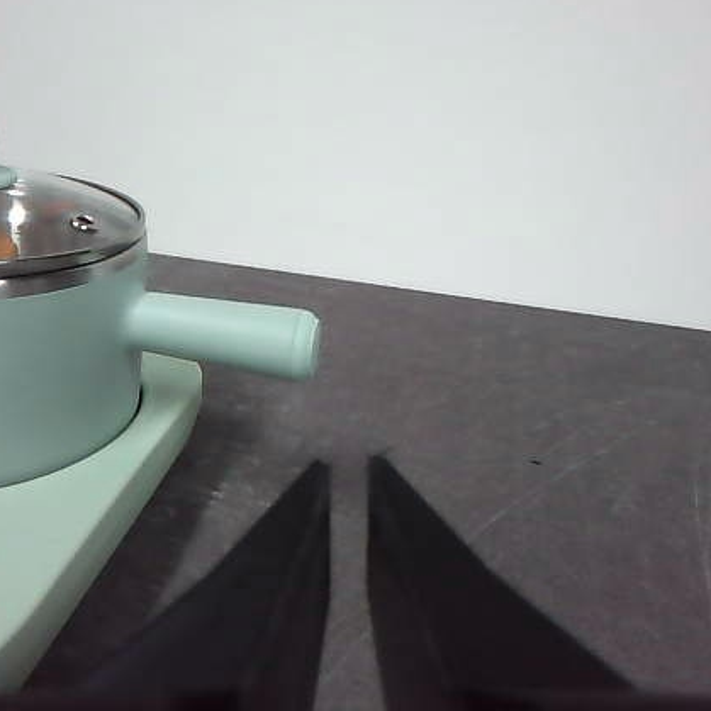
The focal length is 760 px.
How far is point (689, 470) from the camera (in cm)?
47.7
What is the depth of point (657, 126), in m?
0.674
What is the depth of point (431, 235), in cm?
73.5
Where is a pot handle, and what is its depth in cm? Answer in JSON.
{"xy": [262, 338], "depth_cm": 32.1}
